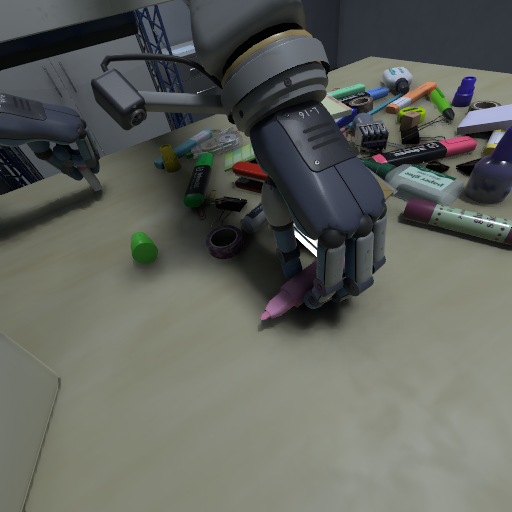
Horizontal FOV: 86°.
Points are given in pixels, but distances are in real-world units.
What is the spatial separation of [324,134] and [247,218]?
13.9cm

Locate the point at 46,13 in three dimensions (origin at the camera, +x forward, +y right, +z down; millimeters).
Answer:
(394, -304, -352)

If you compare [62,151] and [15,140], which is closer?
[15,140]

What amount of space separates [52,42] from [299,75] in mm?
822

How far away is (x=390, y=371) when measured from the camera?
17.6cm

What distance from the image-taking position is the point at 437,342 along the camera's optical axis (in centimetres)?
18.4

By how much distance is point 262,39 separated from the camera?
13.8 cm

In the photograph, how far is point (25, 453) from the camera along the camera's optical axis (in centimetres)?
16.2

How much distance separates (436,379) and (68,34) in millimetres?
951

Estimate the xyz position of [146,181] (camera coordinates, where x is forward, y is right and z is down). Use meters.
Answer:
(0.403, -0.163, -0.111)

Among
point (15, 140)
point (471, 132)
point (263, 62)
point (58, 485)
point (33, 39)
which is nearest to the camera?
point (263, 62)

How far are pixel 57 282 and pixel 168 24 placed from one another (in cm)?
271.0

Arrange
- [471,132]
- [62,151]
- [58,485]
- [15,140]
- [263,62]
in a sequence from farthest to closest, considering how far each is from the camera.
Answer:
[471,132] > [62,151] > [15,140] > [58,485] > [263,62]

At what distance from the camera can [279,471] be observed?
15.0 centimetres

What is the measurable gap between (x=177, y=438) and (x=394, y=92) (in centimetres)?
59.5

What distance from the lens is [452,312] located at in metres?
0.196

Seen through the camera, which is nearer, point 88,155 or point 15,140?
point 15,140

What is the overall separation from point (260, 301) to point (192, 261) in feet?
0.287

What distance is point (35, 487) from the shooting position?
0.163m

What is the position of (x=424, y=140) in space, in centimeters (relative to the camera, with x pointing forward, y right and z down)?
(35.8, 22.2, -15.2)

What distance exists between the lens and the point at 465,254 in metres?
0.228

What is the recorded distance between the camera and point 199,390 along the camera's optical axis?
186 millimetres

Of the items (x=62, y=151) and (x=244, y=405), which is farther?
(x=62, y=151)
